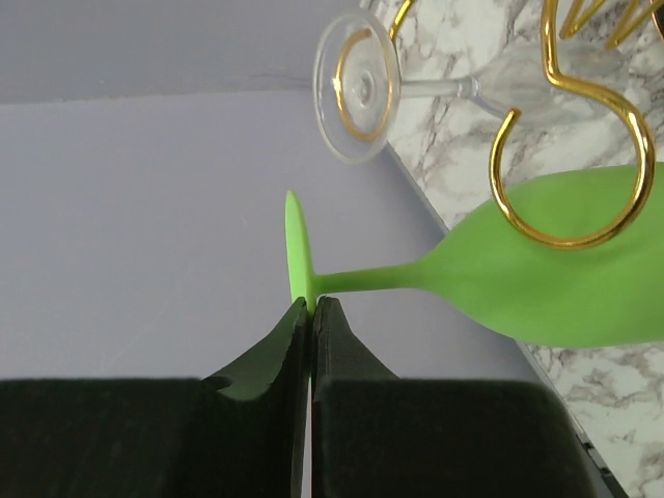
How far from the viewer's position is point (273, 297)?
47.4 cm

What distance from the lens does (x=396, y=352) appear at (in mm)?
488

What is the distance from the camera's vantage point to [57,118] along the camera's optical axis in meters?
0.515

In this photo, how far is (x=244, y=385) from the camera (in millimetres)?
69

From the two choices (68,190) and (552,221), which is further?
(68,190)

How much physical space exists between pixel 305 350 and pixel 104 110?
58.8 cm

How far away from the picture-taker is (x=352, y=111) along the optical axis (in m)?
0.200

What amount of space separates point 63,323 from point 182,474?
0.439 meters

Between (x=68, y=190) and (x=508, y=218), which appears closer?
(x=508, y=218)

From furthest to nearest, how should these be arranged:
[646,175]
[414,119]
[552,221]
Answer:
[414,119] > [552,221] > [646,175]

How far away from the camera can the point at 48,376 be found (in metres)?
0.360

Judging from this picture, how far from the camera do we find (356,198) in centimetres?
60.8

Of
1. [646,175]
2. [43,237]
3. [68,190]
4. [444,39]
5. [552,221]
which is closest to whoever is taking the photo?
[646,175]

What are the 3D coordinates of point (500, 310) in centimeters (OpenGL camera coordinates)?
(6.3, -2.2, -15.6)

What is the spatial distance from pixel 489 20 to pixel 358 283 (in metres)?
0.433

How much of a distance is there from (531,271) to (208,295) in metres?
0.371

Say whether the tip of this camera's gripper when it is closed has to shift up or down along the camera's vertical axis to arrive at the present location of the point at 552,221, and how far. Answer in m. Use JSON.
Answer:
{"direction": "up", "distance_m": 0.031}

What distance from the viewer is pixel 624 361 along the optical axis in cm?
41.1

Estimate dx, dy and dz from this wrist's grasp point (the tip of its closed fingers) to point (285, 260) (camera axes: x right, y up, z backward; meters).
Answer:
(-0.055, 0.011, -0.357)

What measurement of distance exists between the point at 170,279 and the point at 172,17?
13.38 inches

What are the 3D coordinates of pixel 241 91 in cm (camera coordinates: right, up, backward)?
(-15.4, 26.4, -65.7)

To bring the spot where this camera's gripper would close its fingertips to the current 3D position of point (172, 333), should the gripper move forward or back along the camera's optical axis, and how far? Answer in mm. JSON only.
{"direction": "forward", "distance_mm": 266}

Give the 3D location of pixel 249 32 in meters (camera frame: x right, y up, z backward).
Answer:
(-0.125, 0.321, -0.584)

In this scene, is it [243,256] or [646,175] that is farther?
[243,256]

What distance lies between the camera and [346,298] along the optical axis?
507 millimetres

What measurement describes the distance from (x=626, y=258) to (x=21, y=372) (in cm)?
44.7

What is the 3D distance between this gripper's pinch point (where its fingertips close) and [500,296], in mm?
70
